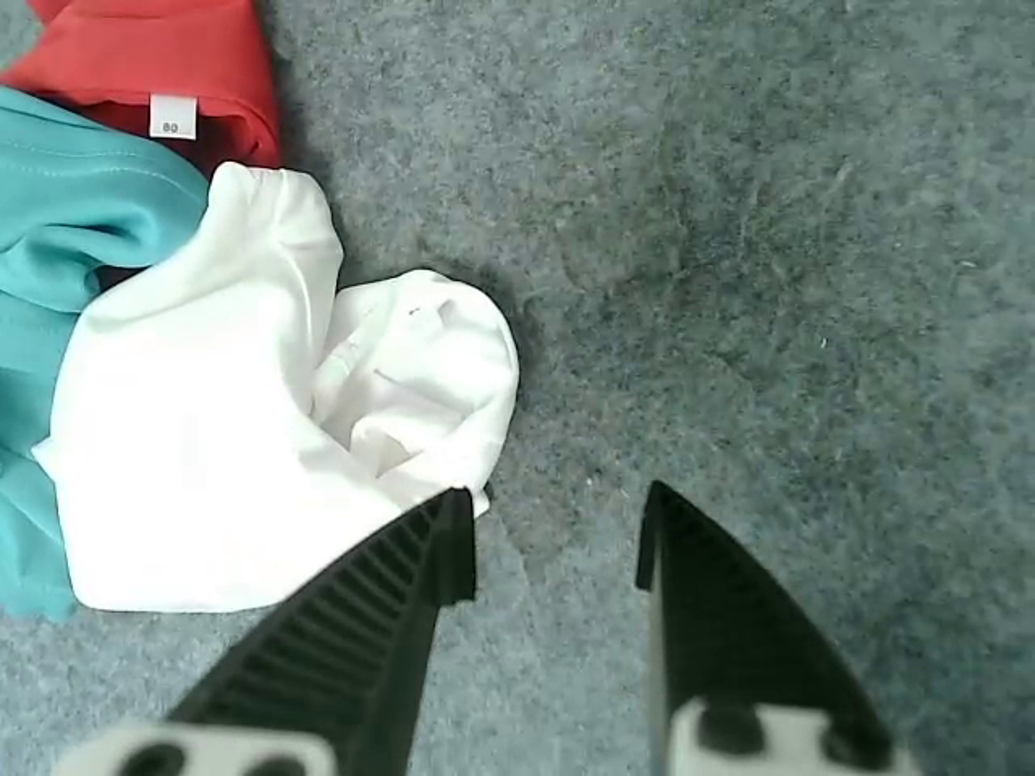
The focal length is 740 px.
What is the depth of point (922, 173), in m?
0.20
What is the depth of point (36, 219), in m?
0.21
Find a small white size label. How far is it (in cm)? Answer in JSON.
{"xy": [170, 115], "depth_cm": 22.4}
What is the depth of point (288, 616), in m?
0.10
